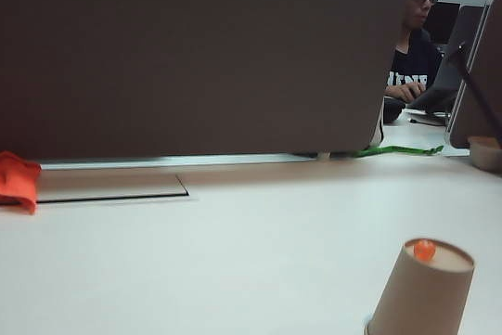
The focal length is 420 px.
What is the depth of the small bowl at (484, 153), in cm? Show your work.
True span ≈ 7.7 cm
Edges: (484, 136), (484, 171)
Span in the image = 171 − 136 = 35 px
Depth = focal length × true span / span in the image = 420 × 7.7 / 35 = 92.4 cm
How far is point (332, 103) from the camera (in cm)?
77.4
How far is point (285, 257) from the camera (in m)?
0.491
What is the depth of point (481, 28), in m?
0.819
